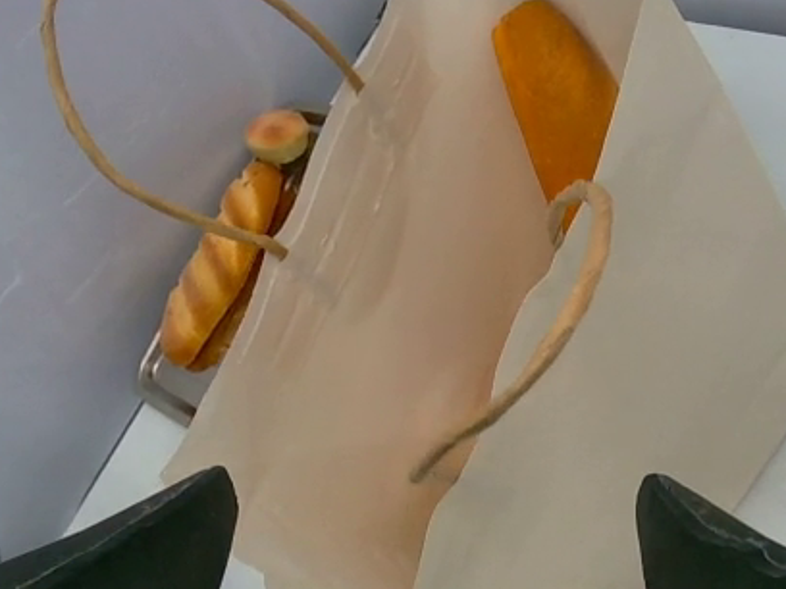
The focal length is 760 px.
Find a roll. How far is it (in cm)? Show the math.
Pixel: (278, 133)
Opposite edges: (280, 110), (280, 164)
Apparent size = 164 - 110 = 54 px
Physical size ≈ 5.3 cm
Distance from the camera = focal length × physical size / apparent size = 760 × 5.3 / 54 = 74.6 cm
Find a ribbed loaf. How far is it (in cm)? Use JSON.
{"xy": [214, 276], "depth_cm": 73.2}
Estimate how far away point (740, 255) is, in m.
0.337
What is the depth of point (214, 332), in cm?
74.8
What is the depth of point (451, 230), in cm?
36.3
